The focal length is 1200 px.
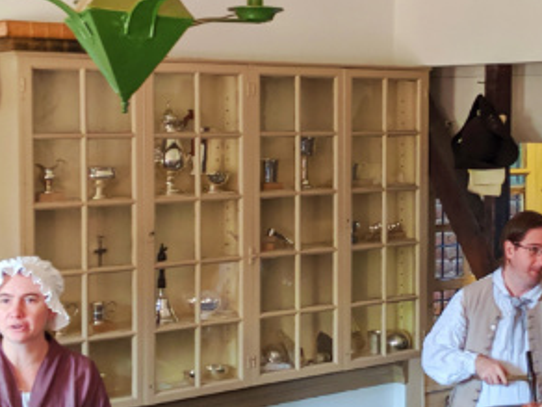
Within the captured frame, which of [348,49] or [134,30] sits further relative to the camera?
[348,49]

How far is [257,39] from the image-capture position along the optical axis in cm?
568

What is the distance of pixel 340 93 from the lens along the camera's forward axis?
5.74 m

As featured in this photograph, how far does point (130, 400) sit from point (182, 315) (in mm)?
481

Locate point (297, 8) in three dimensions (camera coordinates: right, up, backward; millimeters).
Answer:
(134, 933, -5837)

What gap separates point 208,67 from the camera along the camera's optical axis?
5.32 metres

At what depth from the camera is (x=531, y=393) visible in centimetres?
485

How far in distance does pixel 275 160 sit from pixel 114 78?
9.30 feet

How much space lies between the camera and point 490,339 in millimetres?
4924

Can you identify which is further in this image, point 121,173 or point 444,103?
point 444,103

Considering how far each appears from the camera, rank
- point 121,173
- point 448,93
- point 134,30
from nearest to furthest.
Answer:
point 134,30, point 121,173, point 448,93

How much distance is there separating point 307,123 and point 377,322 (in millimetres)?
1088

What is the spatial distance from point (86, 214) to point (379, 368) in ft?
6.22

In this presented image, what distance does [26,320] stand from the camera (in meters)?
3.81

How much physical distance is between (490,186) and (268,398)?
153 centimetres

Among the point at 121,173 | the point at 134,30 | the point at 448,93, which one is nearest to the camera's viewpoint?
the point at 134,30

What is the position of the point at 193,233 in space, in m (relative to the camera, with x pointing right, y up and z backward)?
(-0.34, -0.14, -5.43)

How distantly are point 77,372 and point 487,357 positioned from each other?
1.80 m

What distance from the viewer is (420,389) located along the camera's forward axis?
6.20 m

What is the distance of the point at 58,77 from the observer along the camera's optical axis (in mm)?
5059

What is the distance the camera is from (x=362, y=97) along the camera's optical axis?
236 inches

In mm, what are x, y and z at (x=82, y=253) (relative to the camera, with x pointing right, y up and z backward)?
(-774, -210, -5029)

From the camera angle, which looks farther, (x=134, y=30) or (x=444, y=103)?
(x=444, y=103)
